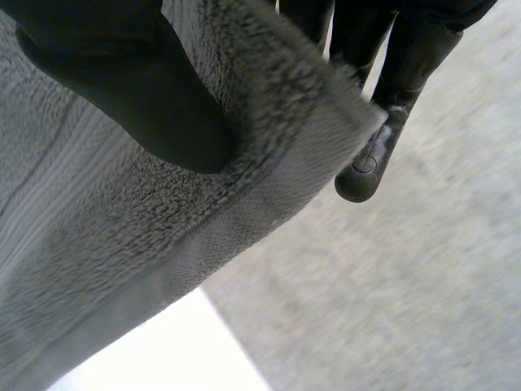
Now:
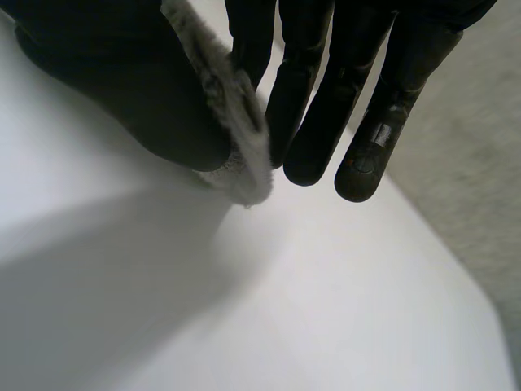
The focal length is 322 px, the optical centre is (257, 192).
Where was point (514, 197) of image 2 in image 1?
[315, 344]
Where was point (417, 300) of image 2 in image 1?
out of view
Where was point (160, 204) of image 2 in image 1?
out of view
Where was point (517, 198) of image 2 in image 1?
[316, 345]
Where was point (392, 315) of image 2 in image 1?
out of view
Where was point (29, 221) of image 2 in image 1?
out of view
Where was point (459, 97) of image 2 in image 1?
[274, 260]
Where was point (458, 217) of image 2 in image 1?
[277, 360]
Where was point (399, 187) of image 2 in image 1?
[231, 331]
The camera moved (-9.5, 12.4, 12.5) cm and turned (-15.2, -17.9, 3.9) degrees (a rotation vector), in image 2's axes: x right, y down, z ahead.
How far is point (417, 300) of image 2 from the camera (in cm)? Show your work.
Match in image 1: out of view, so can't triangulate
Estimated depth: about 39.1 cm
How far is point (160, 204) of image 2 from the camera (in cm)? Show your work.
Match in image 1: out of view, so can't triangulate
Estimated depth: about 20.6 cm
